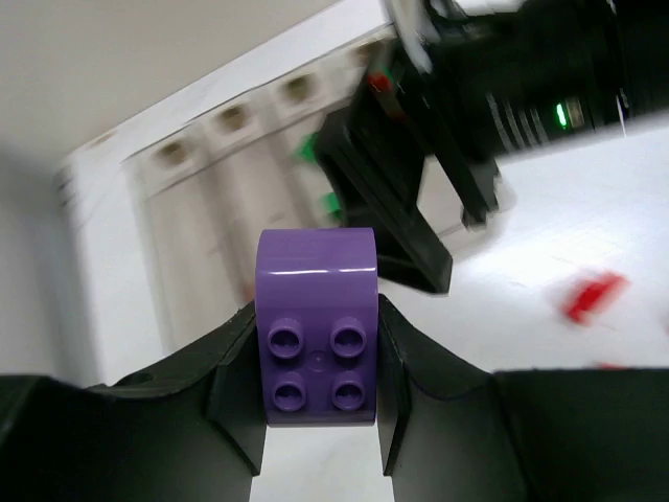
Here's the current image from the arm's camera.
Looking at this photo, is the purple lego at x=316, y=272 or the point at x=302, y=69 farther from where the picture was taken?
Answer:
the point at x=302, y=69
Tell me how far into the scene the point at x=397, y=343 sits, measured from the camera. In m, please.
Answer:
0.094 metres
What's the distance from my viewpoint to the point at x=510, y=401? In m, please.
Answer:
0.033 metres
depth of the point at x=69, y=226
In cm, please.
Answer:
51.6 centimetres
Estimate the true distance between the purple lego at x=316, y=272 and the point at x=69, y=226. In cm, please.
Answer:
53.3 centimetres
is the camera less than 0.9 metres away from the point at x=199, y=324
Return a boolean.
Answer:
true
